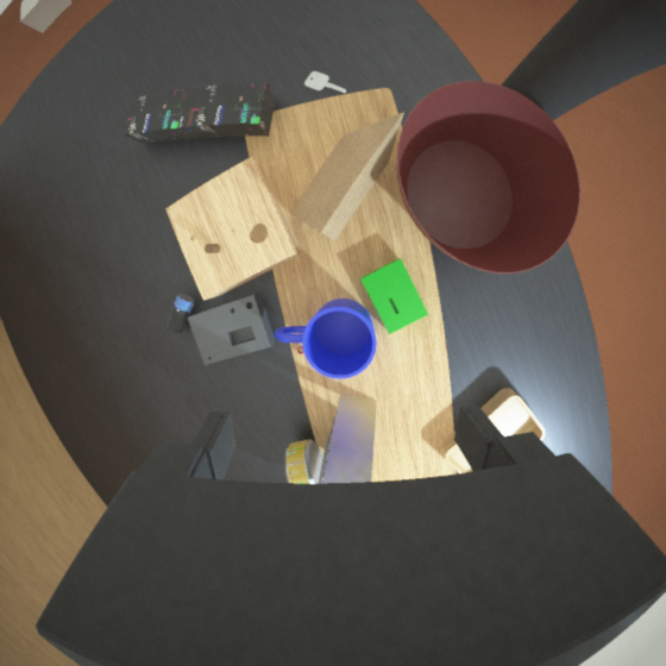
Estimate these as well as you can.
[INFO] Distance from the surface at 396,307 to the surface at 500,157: 24.7 cm
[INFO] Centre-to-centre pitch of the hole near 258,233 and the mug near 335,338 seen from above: 15.4 cm
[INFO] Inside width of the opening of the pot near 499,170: 19.6 cm
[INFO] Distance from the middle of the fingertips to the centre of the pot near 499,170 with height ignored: 21.2 cm
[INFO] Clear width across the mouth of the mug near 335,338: 7.2 cm
